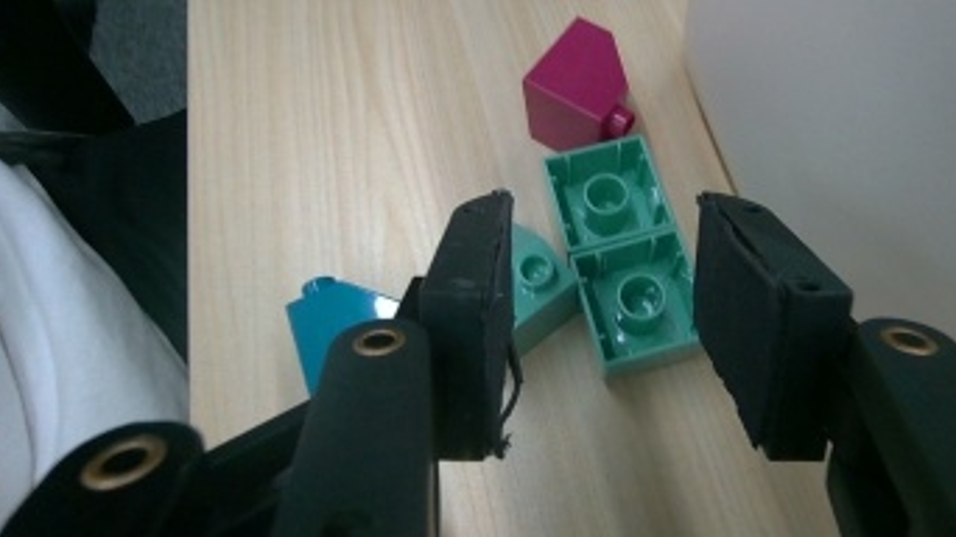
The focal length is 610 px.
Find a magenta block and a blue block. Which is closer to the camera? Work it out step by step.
Magenta block: at (577, 85), depth ~ 18.3 cm
Blue block: at (322, 317), depth ~ 15.4 cm
Compare the depths: 15.4 < 18.3
Answer: blue block
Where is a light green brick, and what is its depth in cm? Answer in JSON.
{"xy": [619, 253], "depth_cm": 16.7}
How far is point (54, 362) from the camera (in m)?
0.212
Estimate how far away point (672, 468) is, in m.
0.162
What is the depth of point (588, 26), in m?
0.193
